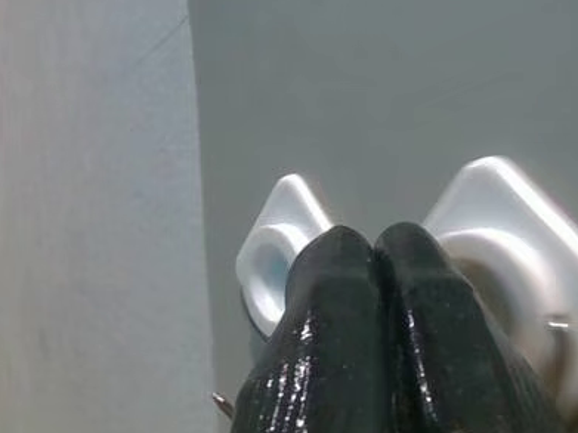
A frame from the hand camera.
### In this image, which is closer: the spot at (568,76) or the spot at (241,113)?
the spot at (568,76)

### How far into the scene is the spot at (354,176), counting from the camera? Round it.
0.14 m

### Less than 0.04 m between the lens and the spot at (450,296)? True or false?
false

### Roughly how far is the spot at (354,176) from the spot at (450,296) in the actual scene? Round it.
0.06 m

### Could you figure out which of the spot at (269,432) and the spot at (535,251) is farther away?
the spot at (535,251)

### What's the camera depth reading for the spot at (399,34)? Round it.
0.12 m

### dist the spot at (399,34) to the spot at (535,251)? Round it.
0.05 m

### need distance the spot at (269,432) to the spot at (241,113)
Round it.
0.13 m

